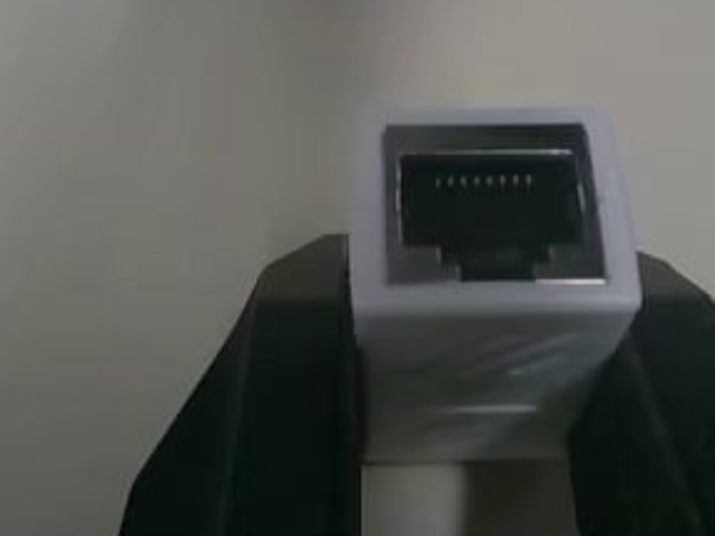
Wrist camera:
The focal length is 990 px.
Query: I want to know how far the point at [170, 472] is from the camera.
Result: 6.7 centimeters
Query: is the point at [173, 153] nearer to camera compared to the point at [372, 395]
Result: no
Query: How far from the point at [419, 265] is the point at [170, 472]?
Result: 2.3 centimeters
Query: Between the point at [332, 290] and the point at [46, 26], how much farther out is the latter?
Result: 3.8 centimeters
Query: Compute the norm of the vector from the point at [372, 395] to the point at [332, 290].
Result: 0.9 centimeters
Query: Not the pixel distance, the real one: how far is the point at [173, 153] from the point at [561, 342]?
Result: 5.6 centimeters
Query: Say the depth of the point at [561, 342].
Result: 7.6 centimeters
